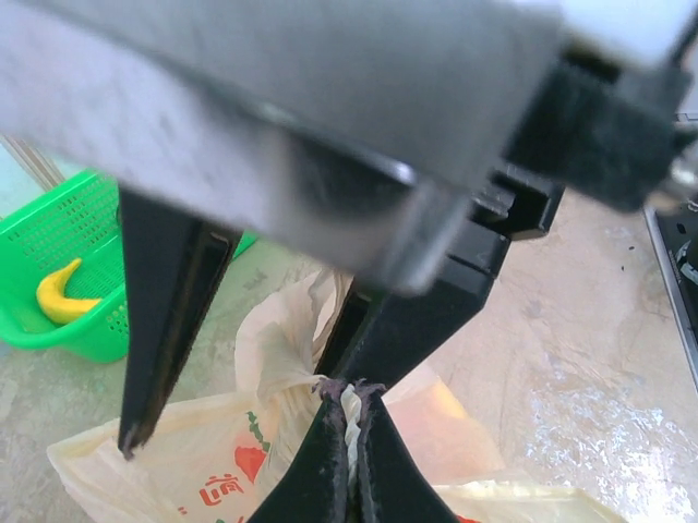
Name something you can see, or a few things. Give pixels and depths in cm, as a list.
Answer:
- basket (65,234): 56.5 cm

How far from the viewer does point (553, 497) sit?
29.7 centimetres

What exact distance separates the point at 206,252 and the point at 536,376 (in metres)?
0.361

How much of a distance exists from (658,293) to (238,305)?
1.430 feet

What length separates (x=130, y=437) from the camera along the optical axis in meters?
0.107

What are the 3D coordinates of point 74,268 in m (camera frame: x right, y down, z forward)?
(-0.363, 0.013, 0.567)

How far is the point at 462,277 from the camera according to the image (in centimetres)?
9.5

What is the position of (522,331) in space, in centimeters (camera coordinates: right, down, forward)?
(17.1, 7.0, 40.6)

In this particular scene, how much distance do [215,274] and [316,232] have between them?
2.38 inches

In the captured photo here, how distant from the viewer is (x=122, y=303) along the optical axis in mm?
408

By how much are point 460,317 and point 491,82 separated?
0.228 ft

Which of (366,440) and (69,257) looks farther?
(69,257)

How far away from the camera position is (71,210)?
564mm

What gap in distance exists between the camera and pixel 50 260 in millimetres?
557

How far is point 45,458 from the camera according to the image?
39.5cm

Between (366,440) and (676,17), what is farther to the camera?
(366,440)

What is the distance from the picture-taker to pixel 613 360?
1.217 ft

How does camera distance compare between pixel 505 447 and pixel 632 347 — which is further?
pixel 632 347
